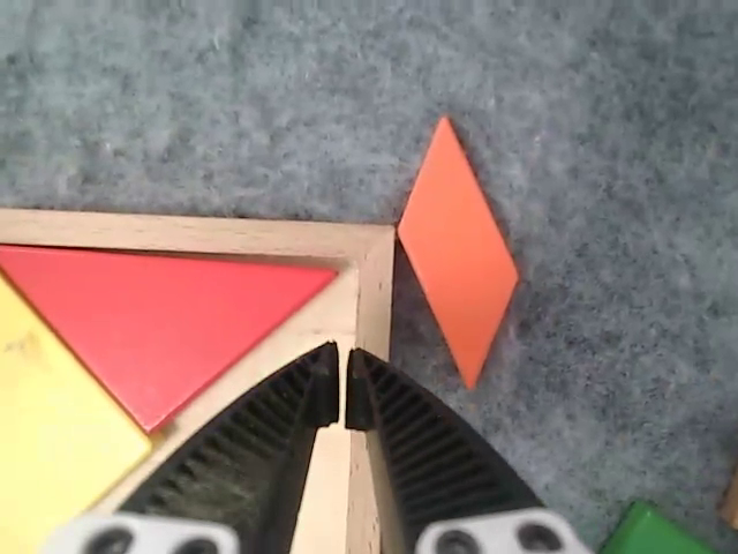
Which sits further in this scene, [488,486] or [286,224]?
[286,224]

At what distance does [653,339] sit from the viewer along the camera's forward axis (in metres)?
0.153

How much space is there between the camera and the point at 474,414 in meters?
0.155

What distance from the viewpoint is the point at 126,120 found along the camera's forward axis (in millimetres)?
154

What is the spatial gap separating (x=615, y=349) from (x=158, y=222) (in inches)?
5.29

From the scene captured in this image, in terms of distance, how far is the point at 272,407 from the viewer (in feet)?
0.334

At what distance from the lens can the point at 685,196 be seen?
0.153 m

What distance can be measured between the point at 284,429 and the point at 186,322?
0.060 meters

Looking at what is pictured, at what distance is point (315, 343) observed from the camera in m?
0.152

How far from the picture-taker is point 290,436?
0.094 metres

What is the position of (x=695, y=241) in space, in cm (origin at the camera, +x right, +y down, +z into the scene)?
(9.7, -0.9, 15.3)

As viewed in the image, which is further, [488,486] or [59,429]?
[59,429]

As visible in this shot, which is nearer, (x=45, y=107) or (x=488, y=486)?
(x=488, y=486)

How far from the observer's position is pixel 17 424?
0.142m

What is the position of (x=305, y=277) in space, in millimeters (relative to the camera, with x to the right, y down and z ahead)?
(-16, 2, 143)

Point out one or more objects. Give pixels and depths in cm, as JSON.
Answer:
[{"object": "red triangle", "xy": [163, 317], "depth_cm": 14.3}, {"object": "orange parallelogram", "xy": [458, 255], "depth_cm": 14.9}]

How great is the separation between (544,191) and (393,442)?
9.2 cm

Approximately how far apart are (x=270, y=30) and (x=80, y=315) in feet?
0.316
